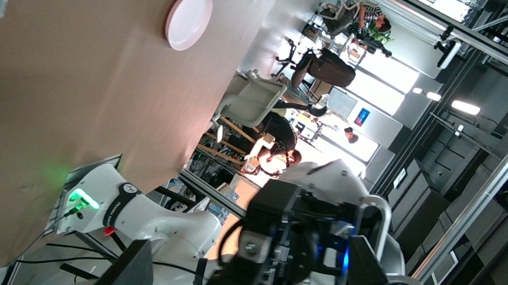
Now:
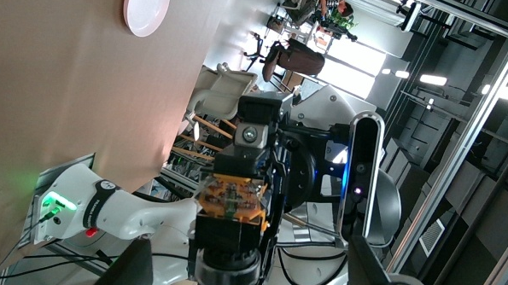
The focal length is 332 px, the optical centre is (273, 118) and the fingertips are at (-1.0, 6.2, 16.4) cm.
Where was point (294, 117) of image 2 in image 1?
[305, 185]
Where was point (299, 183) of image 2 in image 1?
[300, 263]
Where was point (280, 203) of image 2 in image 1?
out of view
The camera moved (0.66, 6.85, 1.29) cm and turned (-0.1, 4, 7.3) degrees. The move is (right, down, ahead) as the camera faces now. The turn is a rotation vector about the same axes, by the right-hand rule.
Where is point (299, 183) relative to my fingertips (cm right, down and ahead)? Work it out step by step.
In image 1: (300, 263)
Lens distortion: small
Without the rotation = (300, 263) rotated by (0.1, -4, -7.3) degrees = (295, 258)
Shift in y = 258 − 183 = 75 px
Pixels from centre = 258 − 118 = 140 px
Depth = (focal length × move down − pixels from centre × move ahead) ÷ shift = (332 × 6.85 − 140 × 1.29) ÷ 75 = (2274.2 − 180.6) ÷ 75 = 2093.6 ÷ 75 = 27.9 cm
Right of the camera = (x − centre x) × depth ÷ focal length = (299 − 273) × 27.9 ÷ 332 = 2.2 cm
Down from the camera = (y − centre y) × depth ÷ focal length = (183 − 118) × 27.9 ÷ 332 = 5.5 cm
From the fingertips = (right, down, depth) − fingertips = (2.2, 5.5, 27.9) − (-1.0, 6.2, 16.4) = (3.2, -0.7, 11.5) cm
Between the fingers? no
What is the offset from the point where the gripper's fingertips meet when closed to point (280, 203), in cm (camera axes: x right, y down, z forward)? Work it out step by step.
In image 1: out of view, so can't triangulate
Estimated depth ≈ 23.8 cm
Right of the camera = (x − centre x) × depth ÷ focal length = (280 − 273) × 23.8 ÷ 332 = 0.5 cm
Down from the camera = (y − centre y) × depth ÷ focal length = (203 − 118) × 23.8 ÷ 332 = 6.1 cm
From the fingertips = (right, down, depth) − fingertips = (0.5, 6.1, 23.8) − (-1.0, 6.2, 16.4) = (1.5, -0.1, 7.4) cm
Between the fingers? no
